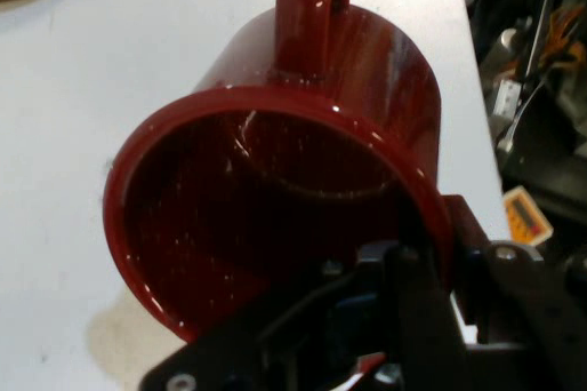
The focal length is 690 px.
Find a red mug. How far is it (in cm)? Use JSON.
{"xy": [288, 165], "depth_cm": 23.5}
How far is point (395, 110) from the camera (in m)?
0.160
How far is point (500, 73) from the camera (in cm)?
70.9
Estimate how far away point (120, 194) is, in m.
0.168
